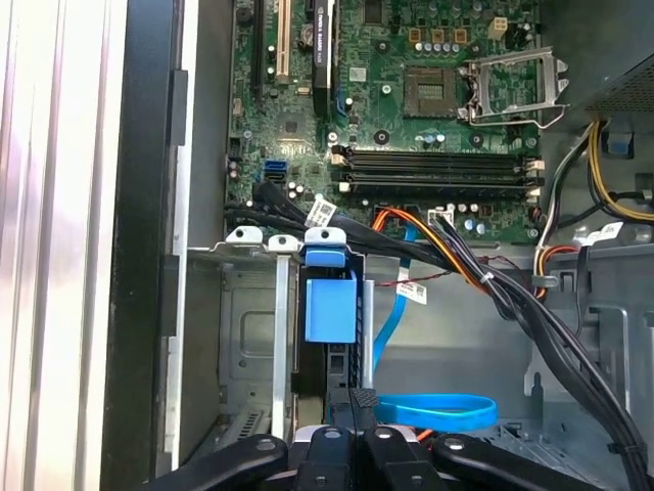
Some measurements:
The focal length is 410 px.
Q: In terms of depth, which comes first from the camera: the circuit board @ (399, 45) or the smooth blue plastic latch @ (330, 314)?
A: smooth blue plastic latch
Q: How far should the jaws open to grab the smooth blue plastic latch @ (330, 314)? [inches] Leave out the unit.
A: 0.8
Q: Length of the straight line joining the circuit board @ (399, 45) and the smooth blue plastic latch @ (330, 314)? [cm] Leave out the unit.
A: 25.4
